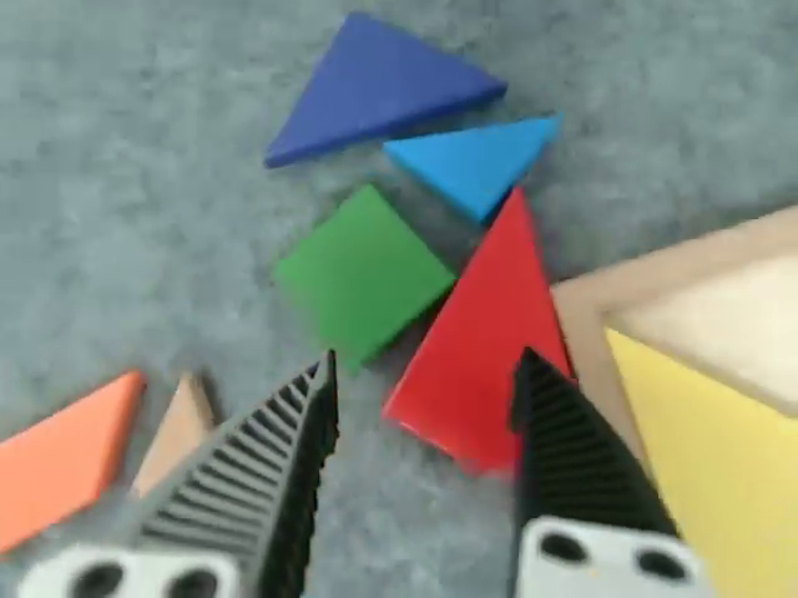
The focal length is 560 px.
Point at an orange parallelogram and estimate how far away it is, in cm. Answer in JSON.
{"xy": [62, 455], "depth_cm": 15.1}
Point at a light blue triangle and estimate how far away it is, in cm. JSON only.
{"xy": [476, 161], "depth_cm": 14.8}
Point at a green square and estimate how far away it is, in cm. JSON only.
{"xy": [363, 273], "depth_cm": 14.8}
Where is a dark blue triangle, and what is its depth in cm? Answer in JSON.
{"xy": [375, 87], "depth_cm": 15.2}
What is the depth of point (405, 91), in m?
0.151
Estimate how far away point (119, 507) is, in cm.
15.7
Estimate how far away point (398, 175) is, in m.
0.159
